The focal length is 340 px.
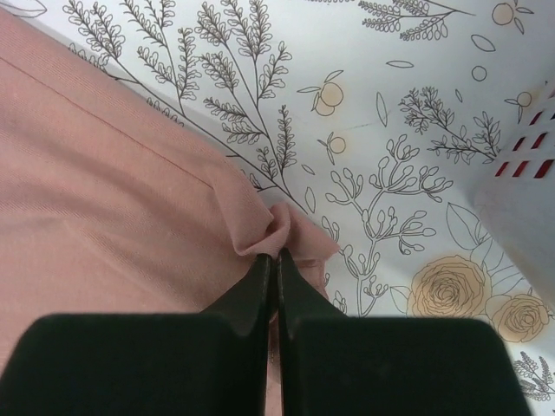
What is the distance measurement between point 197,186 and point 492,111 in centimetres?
12.8

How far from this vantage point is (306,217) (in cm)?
14.9

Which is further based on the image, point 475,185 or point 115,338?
point 475,185

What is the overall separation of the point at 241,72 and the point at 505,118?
0.111 metres

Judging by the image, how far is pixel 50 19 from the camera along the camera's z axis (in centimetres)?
12.8

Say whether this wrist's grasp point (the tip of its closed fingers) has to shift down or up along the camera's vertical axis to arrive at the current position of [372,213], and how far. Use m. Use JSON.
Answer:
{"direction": "up", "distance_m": 0.018}

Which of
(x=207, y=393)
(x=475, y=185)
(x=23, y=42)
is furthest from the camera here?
(x=475, y=185)

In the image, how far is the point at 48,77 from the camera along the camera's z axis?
128mm

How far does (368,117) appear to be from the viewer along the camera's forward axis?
0.140 metres

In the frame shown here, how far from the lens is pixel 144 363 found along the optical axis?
0.031m

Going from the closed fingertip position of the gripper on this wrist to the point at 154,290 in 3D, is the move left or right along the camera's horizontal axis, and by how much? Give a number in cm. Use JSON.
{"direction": "left", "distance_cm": 5.2}

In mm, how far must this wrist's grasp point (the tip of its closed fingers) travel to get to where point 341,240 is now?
31

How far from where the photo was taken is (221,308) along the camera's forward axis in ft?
0.272

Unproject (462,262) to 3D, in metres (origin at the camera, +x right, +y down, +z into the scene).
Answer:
(0.086, 0.023, 0.158)

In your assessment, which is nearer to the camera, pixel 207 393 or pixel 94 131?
pixel 207 393

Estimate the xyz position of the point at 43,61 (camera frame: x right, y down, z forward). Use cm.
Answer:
(-8.8, -5.7, 12.7)

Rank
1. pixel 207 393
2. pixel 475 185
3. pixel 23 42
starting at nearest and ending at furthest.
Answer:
1. pixel 207 393
2. pixel 23 42
3. pixel 475 185

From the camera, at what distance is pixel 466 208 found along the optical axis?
0.151m

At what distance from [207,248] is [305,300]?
0.233 feet

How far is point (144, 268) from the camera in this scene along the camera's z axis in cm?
14.6

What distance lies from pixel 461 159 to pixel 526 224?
0.170ft

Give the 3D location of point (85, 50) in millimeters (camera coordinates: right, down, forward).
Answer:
(-75, -63, 131)

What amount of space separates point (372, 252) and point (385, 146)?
0.157ft

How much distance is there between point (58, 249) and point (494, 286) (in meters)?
0.199

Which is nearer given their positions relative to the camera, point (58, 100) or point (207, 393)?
point (207, 393)

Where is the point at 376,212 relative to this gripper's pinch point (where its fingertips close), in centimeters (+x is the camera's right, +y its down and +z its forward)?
(4.5, -1.9, 0.1)

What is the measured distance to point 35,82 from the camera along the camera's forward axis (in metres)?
0.129
